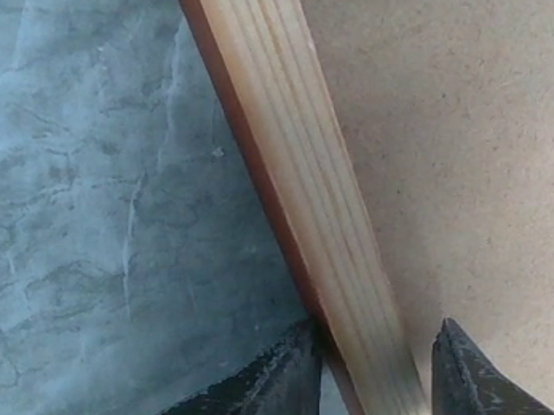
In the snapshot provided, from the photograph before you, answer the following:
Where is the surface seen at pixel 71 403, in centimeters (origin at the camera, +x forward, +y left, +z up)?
(13.8, 3.9, -3.8)

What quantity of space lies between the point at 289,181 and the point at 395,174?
25 mm

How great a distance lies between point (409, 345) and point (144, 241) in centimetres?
6.3

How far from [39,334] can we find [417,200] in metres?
0.076

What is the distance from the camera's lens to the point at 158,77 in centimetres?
12.2

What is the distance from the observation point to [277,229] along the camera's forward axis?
0.136 meters

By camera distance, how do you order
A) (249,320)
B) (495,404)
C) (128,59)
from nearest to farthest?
(495,404)
(128,59)
(249,320)

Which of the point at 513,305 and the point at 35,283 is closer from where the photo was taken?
the point at 35,283

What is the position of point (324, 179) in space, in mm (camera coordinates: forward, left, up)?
(125, -9, 5)

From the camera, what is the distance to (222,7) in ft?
0.361

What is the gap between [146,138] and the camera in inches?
4.91

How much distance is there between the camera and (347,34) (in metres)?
0.123

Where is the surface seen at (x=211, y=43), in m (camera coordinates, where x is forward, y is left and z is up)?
(0.114, 0.010, 0.026)

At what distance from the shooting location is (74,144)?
0.121 metres

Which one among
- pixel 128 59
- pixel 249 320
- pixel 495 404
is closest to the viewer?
pixel 495 404

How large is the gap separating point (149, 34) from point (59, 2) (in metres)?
0.014

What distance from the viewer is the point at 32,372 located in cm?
13.4

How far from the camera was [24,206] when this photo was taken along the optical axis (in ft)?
0.402

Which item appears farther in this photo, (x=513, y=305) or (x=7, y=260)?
(x=513, y=305)

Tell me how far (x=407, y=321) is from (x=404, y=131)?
44 millimetres

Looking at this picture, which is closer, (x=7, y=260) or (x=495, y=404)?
(x=495, y=404)

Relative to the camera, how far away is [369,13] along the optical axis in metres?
0.123

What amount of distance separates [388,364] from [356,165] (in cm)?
4.4
